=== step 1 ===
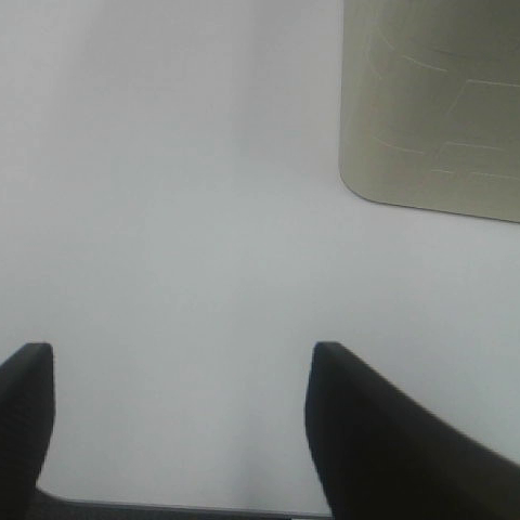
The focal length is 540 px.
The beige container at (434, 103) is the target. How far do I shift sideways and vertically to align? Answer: 0.156 meters to the right / 0.033 meters up.
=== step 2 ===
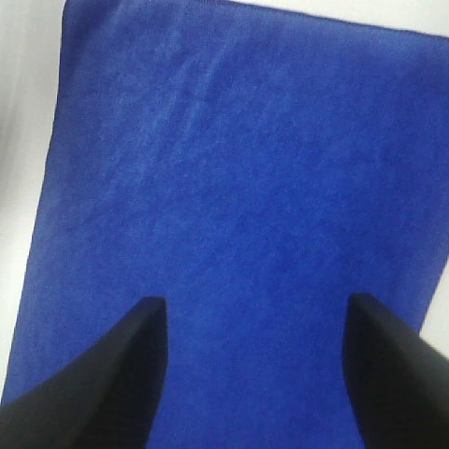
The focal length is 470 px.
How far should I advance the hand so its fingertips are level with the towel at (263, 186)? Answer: Approximately 0.208 meters.
